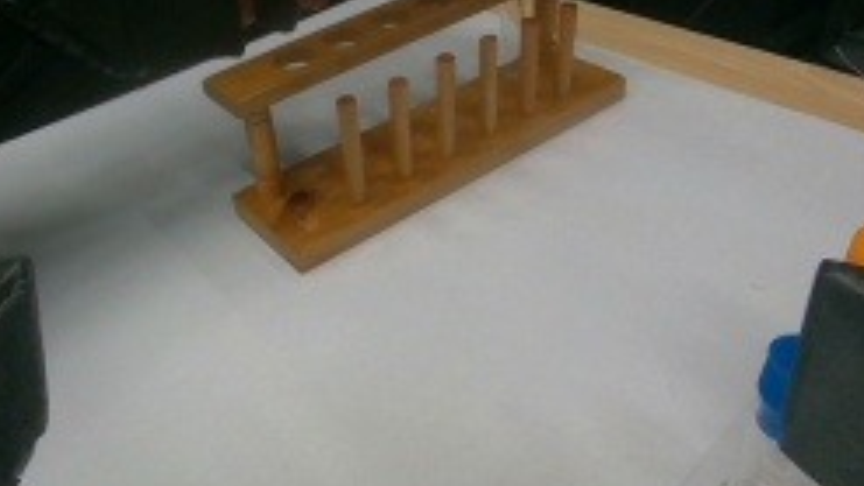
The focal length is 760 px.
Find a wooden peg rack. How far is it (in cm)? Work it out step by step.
Pixel: (323, 201)
Endpoints: (382, 8), (455, 186)
Size in pixels = √((455 − 382)² + (186 − 8)²) = 192 px
Actual size ≈ 10.2 cm
Depth = focal length × actual size ÷ size in pixels = 760 × 10.2 ÷ 192 = 40.4 cm
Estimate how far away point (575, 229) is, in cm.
37.7
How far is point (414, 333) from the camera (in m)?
0.336
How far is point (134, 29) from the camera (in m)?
0.344
